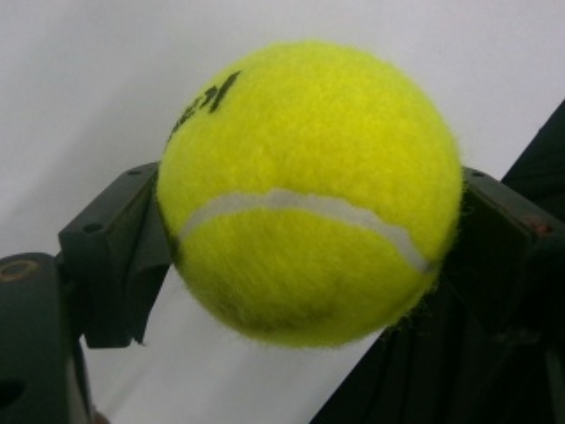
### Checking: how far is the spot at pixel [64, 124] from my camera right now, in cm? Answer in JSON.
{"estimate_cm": 15.2}

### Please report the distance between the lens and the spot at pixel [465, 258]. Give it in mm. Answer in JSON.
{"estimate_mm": 94}

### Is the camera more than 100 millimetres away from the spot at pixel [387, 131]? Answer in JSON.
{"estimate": false}

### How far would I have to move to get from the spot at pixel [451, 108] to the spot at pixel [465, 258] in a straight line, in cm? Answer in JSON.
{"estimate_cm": 12.2}

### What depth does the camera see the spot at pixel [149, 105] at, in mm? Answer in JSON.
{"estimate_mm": 158}

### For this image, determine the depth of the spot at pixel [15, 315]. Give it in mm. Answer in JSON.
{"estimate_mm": 60}

